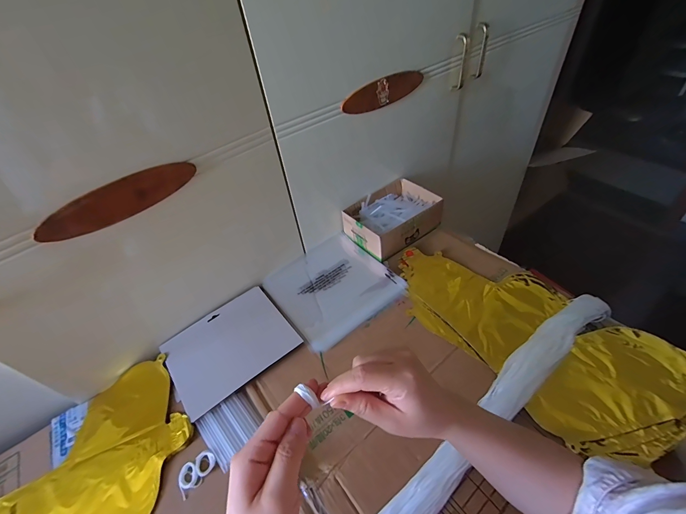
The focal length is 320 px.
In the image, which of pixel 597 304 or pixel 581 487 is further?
pixel 597 304

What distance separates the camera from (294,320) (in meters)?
0.574

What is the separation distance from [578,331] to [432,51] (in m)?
0.620

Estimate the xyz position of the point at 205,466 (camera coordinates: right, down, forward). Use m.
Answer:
(-0.185, 0.281, 0.430)

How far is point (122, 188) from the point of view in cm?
41.0

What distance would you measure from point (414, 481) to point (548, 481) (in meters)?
0.143

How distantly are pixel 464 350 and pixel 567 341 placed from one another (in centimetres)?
15.4

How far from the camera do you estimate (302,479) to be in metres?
0.408

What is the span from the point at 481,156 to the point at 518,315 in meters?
0.730

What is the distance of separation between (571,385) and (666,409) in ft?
0.380

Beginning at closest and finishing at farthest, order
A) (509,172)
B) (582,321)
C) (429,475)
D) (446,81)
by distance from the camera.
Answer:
(429,475)
(582,321)
(446,81)
(509,172)

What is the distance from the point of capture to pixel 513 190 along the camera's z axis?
1.248 metres

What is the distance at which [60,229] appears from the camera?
0.383m

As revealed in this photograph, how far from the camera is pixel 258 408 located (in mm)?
477

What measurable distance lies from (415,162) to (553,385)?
59.3 cm

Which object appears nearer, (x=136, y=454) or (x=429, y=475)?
(x=429, y=475)

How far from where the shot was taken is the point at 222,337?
1.855ft

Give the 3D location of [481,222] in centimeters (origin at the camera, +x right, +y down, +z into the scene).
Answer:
(55.5, -13.8, 128.7)

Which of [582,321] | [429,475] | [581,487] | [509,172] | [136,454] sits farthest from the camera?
[509,172]

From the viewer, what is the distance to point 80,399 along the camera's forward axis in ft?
1.704

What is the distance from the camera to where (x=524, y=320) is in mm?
545

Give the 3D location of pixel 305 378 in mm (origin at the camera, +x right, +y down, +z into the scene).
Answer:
(-58, 191, 505)
